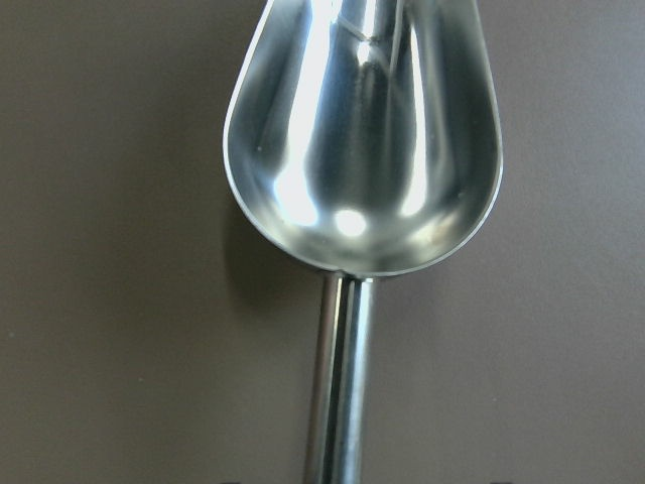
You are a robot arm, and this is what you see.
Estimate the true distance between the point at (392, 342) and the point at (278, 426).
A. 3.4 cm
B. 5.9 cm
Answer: B
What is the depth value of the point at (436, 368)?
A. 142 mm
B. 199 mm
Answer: B
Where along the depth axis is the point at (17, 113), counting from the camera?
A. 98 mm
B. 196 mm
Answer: B
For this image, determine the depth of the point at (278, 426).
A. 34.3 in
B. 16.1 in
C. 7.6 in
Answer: C
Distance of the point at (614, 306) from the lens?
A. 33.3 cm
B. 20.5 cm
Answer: B
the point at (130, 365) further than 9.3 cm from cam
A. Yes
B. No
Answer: A
